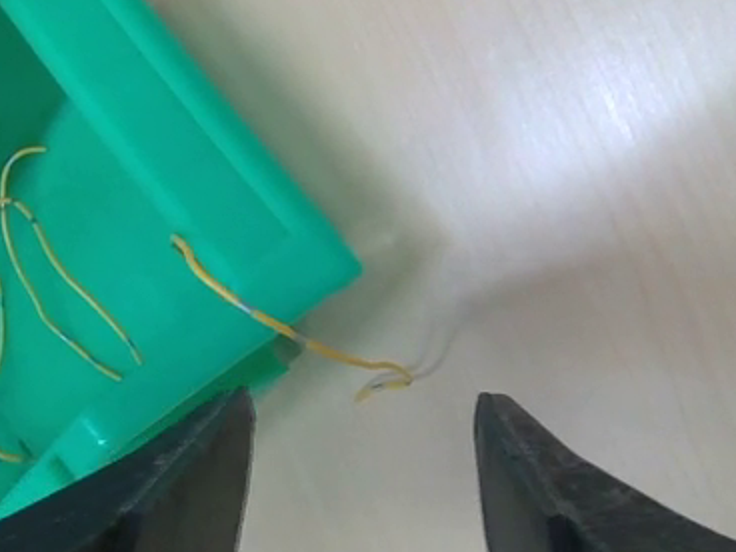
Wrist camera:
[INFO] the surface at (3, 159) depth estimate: 24 cm.
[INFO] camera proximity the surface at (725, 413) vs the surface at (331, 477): The surface at (725, 413).
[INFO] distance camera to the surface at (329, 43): 20 cm.
